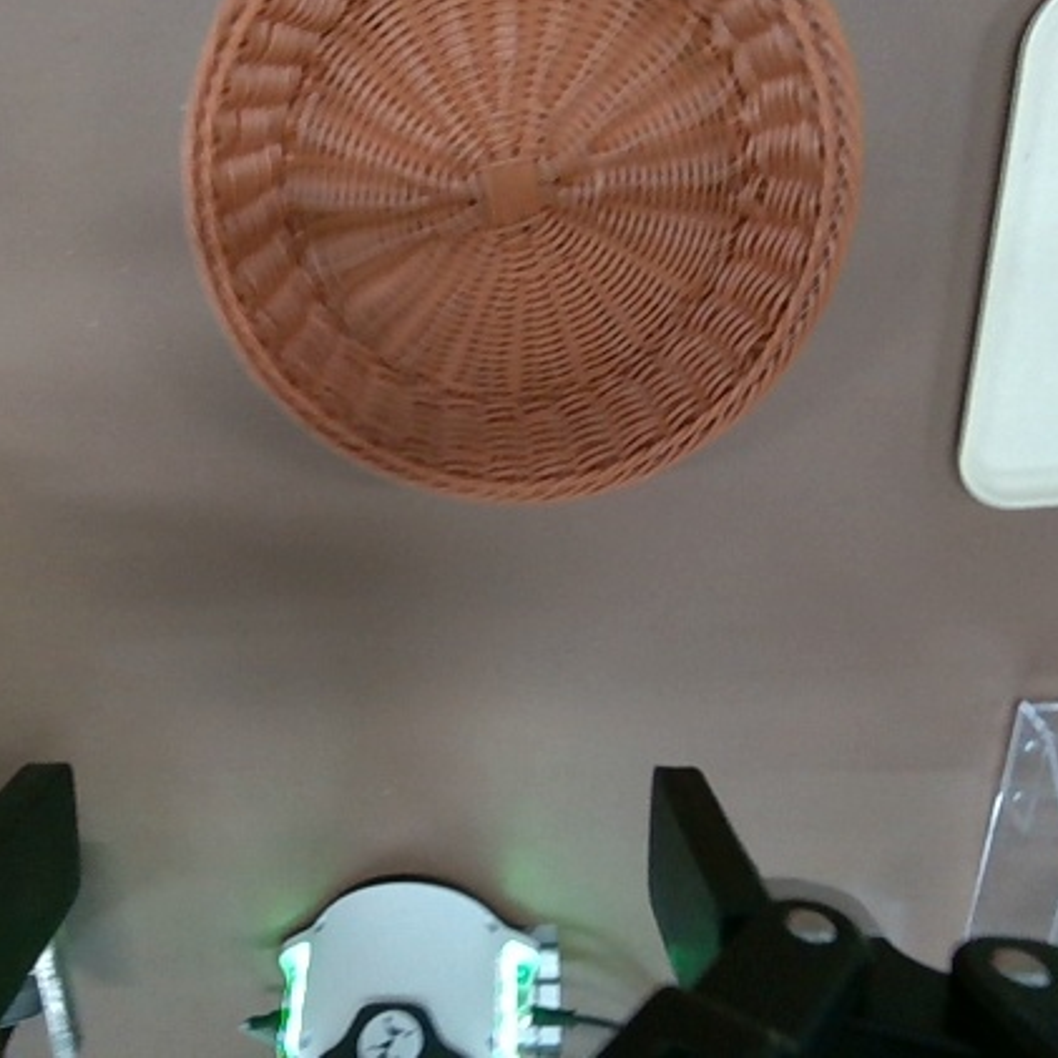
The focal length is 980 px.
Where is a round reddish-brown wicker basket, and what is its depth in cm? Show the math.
Position in the image: (523, 129)
Edges: (187, 175), (858, 175)
Size in the image = 858 - 187 = 671 px
Physical size ≈ 28.6 cm
Depth = focal length × physical size / size in the image = 980 × 28.6 / 671 = 41.8 cm
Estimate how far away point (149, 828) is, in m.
0.68
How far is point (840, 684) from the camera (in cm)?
59.8
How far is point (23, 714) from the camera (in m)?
0.64
